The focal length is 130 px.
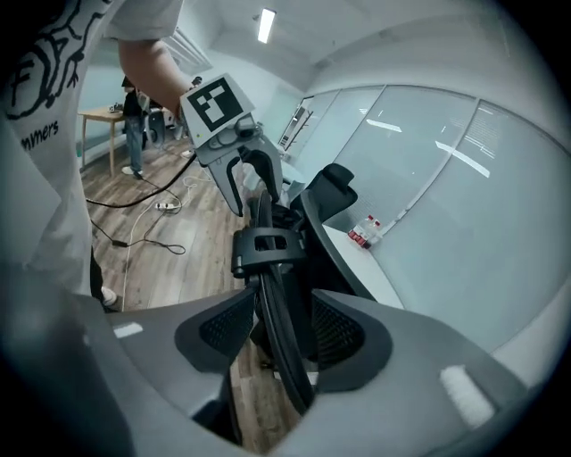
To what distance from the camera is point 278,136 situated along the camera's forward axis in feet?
11.548

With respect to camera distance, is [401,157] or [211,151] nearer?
[211,151]

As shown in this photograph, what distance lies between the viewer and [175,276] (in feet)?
2.479

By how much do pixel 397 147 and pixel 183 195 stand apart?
6.992 ft

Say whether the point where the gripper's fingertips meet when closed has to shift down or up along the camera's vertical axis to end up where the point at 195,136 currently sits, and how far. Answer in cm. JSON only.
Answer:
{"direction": "up", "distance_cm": 17.0}

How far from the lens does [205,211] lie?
1314 millimetres

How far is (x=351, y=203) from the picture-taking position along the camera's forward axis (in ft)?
3.025

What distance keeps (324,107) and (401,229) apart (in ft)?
7.929

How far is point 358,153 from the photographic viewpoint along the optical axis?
3.830 ft

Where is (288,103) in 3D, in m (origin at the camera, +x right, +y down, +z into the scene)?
(0.068, -3.335, 2.878)

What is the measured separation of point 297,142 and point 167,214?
8.373ft

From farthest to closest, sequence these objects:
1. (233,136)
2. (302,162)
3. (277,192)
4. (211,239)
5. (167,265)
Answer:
(302,162) > (211,239) > (167,265) > (277,192) > (233,136)

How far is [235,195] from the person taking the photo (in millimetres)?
206

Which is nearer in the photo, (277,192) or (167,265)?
(277,192)

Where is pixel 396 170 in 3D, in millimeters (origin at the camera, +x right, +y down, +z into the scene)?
(843, -428, 816)

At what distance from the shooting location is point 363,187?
1.070m

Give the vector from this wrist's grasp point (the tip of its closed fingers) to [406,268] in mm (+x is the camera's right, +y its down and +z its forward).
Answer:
(750, 202, 544)

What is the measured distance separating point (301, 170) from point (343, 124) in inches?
36.74

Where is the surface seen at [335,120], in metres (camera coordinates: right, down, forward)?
(0.697, -1.511, 1.570)

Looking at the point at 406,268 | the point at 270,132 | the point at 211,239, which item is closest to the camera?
the point at 406,268

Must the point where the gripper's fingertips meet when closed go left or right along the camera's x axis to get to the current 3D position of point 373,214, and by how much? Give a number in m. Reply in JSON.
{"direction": "right", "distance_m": 0.689}

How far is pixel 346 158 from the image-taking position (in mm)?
1299

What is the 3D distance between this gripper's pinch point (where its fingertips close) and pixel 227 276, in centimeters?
102.1

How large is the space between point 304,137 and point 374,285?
102.73 inches

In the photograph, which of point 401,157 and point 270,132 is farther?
point 270,132

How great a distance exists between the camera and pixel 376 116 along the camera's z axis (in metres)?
0.984

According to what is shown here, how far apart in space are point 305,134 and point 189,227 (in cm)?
246.2
